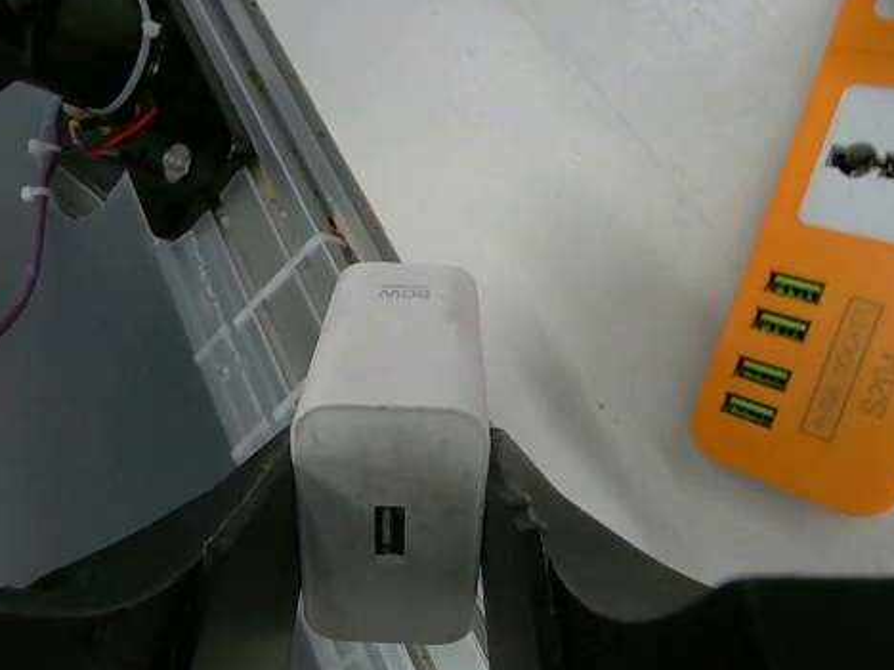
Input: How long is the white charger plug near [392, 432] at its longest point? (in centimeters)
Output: I'd say 7.6 cm.
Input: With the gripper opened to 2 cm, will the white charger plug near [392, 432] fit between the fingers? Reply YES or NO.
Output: NO
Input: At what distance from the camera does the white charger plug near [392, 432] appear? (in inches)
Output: Depth: 4.6 in.
